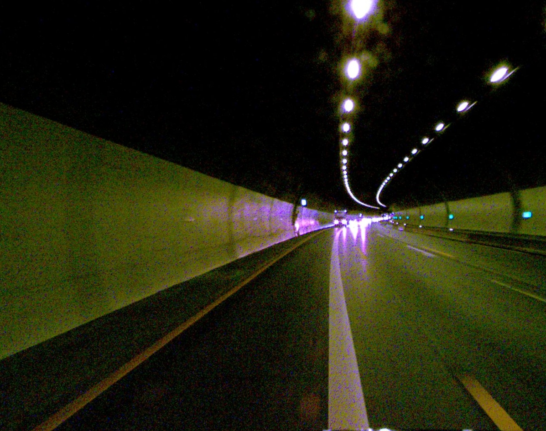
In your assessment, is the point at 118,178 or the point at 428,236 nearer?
the point at 118,178

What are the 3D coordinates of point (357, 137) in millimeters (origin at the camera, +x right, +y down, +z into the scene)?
(6696, -5993, 31459)

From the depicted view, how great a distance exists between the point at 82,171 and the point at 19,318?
246cm

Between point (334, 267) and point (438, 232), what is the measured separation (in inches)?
714

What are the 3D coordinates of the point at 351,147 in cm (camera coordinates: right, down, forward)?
(706, -591, 3584)

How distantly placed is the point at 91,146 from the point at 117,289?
8.58 ft

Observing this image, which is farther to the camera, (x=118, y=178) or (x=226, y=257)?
(x=226, y=257)

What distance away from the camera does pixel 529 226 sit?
2504 centimetres

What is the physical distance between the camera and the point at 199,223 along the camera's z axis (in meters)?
13.2

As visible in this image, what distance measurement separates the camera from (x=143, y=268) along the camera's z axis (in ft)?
30.1

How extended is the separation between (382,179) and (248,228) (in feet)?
181

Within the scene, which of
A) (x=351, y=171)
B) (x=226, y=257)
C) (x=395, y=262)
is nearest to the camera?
(x=395, y=262)

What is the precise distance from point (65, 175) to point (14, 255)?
146 cm

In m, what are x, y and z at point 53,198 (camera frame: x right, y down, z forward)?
(-3.11, -0.24, 6.56)

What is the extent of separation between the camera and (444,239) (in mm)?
23424

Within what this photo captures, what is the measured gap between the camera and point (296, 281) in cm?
1123

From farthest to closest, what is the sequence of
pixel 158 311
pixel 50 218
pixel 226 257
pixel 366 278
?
pixel 226 257 > pixel 366 278 > pixel 158 311 > pixel 50 218

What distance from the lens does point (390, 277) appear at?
35.3 ft

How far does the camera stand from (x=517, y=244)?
50.7 ft

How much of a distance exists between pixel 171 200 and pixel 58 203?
4.21m

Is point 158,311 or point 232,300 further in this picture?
point 232,300

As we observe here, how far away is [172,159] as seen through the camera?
33.7 ft

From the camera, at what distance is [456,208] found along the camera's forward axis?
43.4 m
